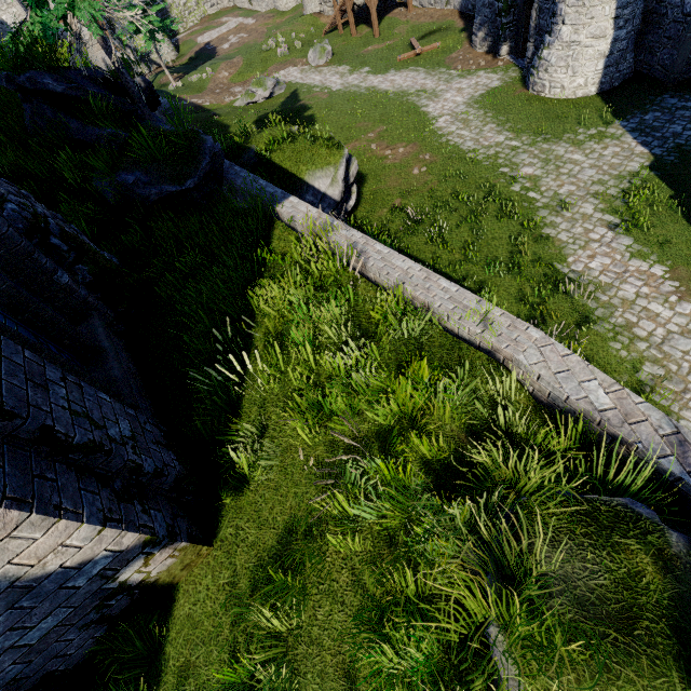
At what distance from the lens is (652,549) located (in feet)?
8.55

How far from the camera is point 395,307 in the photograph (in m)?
5.18

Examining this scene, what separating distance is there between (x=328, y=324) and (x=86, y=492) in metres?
3.42

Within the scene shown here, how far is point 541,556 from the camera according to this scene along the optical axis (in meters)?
2.82

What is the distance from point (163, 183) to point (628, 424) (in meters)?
9.20

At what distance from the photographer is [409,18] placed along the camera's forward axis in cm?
2817

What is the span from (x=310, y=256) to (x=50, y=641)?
5.88 m

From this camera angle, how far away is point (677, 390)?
8.05 metres

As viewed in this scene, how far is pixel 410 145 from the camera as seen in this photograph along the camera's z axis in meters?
17.6

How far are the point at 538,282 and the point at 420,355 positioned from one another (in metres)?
8.20

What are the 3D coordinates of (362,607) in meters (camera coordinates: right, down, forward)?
(0.16, 2.43, 3.21)

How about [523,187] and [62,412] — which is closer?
[62,412]

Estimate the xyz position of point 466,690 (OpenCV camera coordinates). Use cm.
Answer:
(94, 266, 266)

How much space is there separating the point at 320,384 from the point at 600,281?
9922mm

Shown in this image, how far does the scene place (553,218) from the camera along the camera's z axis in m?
12.1

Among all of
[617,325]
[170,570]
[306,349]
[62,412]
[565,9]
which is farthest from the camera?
[565,9]

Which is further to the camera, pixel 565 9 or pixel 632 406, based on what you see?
pixel 565 9

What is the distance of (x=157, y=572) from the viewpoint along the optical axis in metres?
3.34

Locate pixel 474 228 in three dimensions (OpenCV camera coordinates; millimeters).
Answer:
(4817, -4373, 12898)

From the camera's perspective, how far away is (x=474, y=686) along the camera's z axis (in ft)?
8.75

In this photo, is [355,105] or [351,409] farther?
[355,105]

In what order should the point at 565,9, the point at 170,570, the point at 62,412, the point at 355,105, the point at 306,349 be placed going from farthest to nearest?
1. the point at 355,105
2. the point at 565,9
3. the point at 306,349
4. the point at 170,570
5. the point at 62,412

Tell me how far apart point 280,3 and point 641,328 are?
55659 mm
